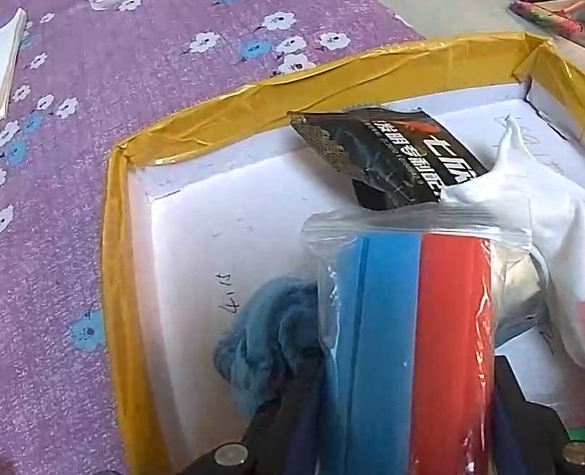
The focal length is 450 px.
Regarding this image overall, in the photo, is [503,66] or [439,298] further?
[503,66]

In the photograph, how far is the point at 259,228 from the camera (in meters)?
0.205

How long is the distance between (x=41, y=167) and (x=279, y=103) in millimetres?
168

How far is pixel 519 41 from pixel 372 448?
206mm

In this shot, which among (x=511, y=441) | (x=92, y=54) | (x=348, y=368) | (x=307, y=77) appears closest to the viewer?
(x=511, y=441)

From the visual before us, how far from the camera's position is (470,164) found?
0.158m

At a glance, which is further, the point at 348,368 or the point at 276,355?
the point at 276,355

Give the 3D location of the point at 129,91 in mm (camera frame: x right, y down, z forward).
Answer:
(-116, -98, 281)

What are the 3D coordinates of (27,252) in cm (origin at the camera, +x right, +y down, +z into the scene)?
(-15.3, 0.6, 22.2)

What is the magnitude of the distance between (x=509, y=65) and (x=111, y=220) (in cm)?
20.8

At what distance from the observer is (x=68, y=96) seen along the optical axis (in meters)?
0.291

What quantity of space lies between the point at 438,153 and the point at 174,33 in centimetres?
24.5

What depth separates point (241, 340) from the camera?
0.470ft

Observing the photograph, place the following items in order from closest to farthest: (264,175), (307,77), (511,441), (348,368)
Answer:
(511,441), (348,368), (307,77), (264,175)

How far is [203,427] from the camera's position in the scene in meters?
0.164

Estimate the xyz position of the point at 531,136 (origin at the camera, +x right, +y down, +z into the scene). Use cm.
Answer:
(12.3, -5.5, 20.6)

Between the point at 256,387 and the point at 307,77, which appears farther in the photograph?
the point at 307,77

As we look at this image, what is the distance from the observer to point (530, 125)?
8.24 inches

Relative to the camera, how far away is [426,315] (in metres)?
0.105

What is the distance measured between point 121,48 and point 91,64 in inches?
1.03

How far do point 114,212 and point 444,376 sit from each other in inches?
5.70

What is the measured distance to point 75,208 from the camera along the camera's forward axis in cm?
23.3

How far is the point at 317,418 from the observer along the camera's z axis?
0.331 ft
